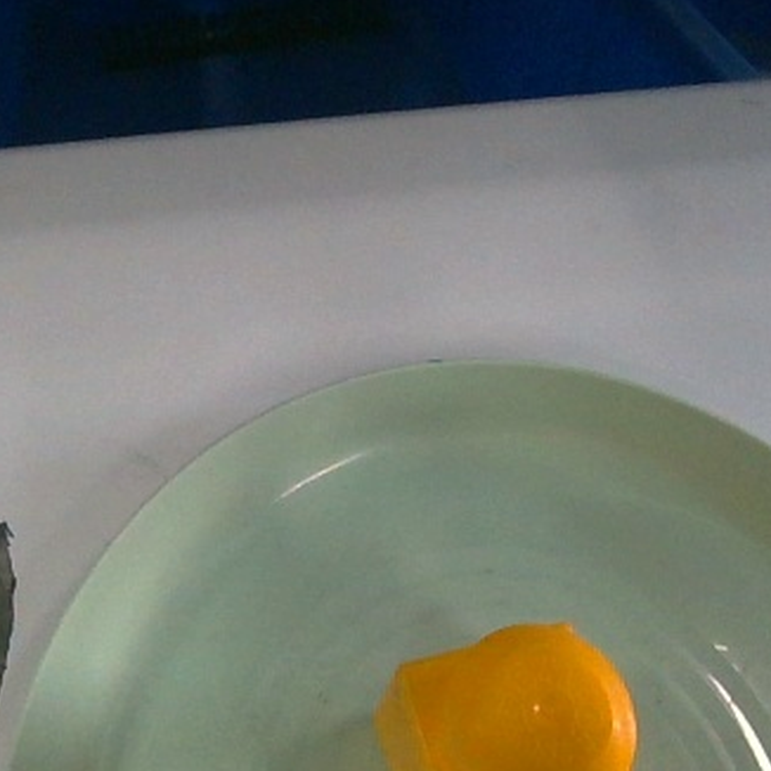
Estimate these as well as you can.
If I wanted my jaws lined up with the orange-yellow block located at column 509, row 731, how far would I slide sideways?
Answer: 18 millimeters to the right
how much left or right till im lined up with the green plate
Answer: 13 millimeters to the right
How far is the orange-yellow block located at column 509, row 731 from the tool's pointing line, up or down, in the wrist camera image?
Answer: 39 millimeters down
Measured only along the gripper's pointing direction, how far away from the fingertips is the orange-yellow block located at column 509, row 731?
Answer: 14 millimeters
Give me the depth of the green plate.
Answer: 208 millimeters
